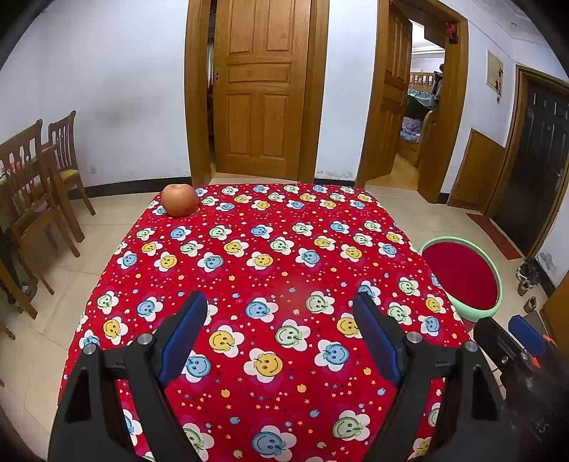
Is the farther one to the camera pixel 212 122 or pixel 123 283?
pixel 212 122

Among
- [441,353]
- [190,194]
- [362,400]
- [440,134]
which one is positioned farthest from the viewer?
[440,134]

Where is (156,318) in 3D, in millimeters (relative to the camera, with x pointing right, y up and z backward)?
(-153, -102, -222)

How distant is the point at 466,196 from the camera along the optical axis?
174.3 cm

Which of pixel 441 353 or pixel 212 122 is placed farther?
pixel 212 122

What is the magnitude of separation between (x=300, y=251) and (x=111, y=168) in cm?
203.9

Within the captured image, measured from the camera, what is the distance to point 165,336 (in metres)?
0.072

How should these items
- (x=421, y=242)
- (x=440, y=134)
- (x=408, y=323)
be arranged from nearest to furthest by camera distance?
(x=408, y=323) < (x=421, y=242) < (x=440, y=134)

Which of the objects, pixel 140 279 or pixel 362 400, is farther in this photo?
pixel 140 279

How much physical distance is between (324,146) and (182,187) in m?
1.355

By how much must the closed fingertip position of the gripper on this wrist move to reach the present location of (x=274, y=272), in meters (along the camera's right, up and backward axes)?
(-0.009, -0.017, -0.171)

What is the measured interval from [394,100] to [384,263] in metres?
2.139

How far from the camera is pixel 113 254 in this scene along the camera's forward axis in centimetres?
29.4

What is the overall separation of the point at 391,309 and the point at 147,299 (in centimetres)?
32.6

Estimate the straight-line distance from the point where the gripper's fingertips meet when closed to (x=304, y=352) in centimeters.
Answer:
12.1

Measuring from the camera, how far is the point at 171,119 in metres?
1.305

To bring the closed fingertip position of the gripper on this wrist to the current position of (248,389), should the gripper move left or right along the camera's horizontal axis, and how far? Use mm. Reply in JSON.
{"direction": "left", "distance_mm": 32}

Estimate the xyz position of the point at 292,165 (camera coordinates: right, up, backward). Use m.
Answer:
(0.094, 0.592, -1.795)

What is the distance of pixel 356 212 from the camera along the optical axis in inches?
17.63

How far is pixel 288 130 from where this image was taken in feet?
5.333

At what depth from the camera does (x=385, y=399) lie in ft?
0.517

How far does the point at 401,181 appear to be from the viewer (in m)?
2.166

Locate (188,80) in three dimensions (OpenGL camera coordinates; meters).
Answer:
(-0.643, 1.076, -1.132)

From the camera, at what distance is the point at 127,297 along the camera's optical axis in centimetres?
23.8

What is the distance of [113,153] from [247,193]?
5.784 feet

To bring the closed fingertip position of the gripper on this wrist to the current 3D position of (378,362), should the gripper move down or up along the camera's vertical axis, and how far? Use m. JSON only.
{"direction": "down", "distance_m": 0.019}

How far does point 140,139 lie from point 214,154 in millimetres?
757
